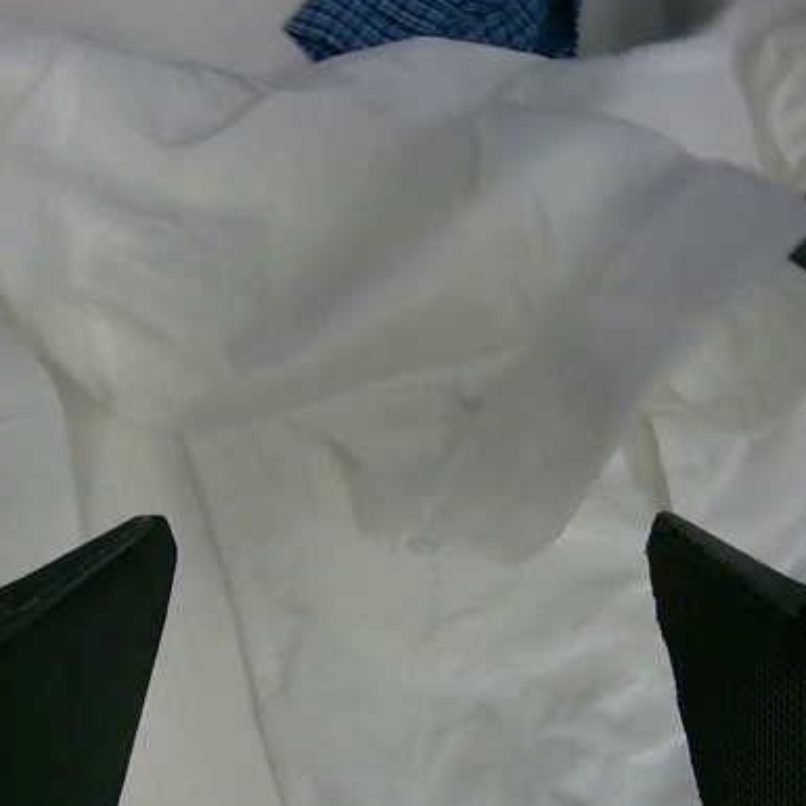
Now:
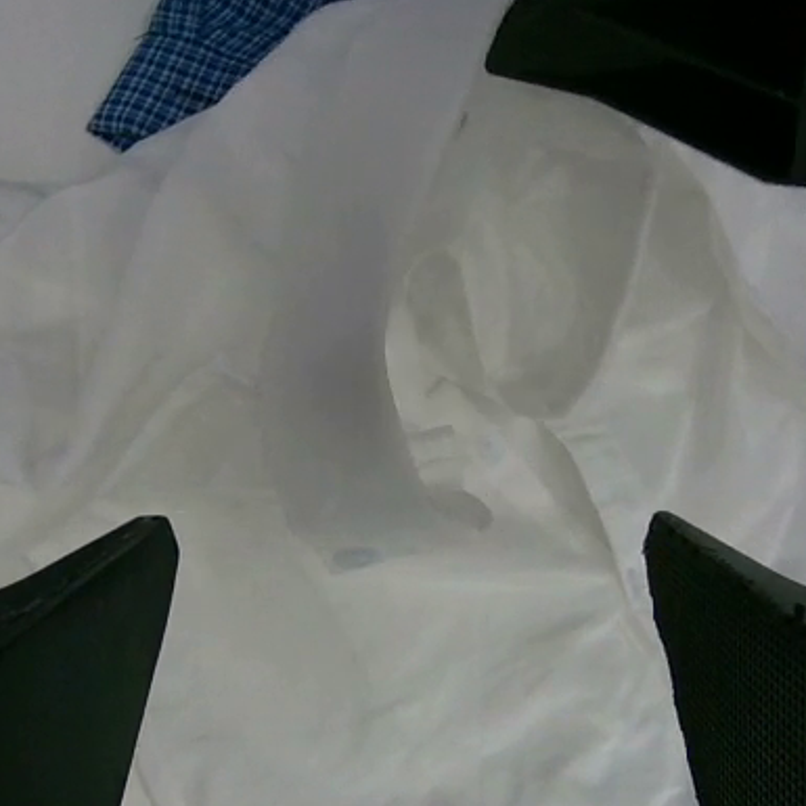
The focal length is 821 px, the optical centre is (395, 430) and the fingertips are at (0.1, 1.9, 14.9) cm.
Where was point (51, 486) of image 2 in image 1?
[243, 386]
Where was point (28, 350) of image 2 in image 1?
[240, 244]
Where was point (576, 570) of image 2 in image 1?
[637, 529]
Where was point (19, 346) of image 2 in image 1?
[232, 238]
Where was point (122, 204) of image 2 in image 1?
[339, 121]
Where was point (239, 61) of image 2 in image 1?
out of view
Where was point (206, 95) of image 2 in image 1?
[400, 20]
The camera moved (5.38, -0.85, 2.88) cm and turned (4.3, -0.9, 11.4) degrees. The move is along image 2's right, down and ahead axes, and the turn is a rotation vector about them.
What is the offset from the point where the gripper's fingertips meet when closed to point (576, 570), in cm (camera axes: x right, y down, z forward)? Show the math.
Same point in image 1: (637, 529)
Lens distortion: small
With the camera's turn undone = (637, 529) rotated by (-4.3, 0.9, -11.4) degrees = (675, 540)
Parallax in x = 675 - 576 = 99 px
Pixels from centre = 675 - 395 = 280 px
Depth = (focal length * move right - pixels from centre * move ahead) / parallax = (821 * 5.38 - 280 * 2.88) / 99 = (4416.98 - 806.4) / 99 = 3610.58 / 99 = 36.5 cm
Right of the camera = (x - centre x) * depth / focal length = (576 - 395) * 36.5 / 821 = 8.0 cm
Down from the camera = (y - centre y) * depth / focal length = (570 - 430) * 36.5 / 821 = 6.2 cm
Offset = (right, down, depth) - fingertips = (8.0, 6.2, 36.5) - (0.1, 1.9, 14.9) = (7.9, 4.3, 21.6) cm
If I closed now, would that point be between the fingertips? no
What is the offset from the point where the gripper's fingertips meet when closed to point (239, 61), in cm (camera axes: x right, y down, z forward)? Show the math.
Same point in image 1: out of view, so can't triangulate
Estimated depth ≈ 33.5 cm
Right of the camera = (x - centre x) * depth / focal length = (239 - 395) * 33.5 / 821 = -6.4 cm
Down from the camera = (y - centre y) * depth / focal length = (61 - 430) * 33.5 / 821 = -15.1 cm
Offset = (right, down, depth) - fingertips = (-6.4, -15.1, 33.5) - (0.1, 1.9, 14.9) = (-6.5, -17.0, 18.6) cm
If I closed now, would that point be between the fingertips? no
